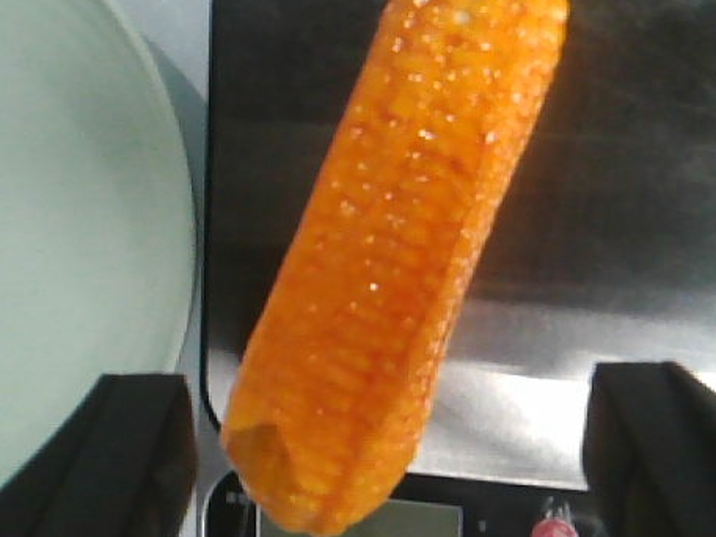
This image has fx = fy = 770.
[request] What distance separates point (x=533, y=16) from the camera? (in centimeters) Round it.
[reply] 14 cm.
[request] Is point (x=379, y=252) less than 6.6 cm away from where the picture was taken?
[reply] Nope.
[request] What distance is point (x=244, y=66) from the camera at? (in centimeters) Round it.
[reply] 19 cm.
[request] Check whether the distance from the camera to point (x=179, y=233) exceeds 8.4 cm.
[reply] Yep.
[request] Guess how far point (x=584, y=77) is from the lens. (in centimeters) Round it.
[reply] 17 cm.
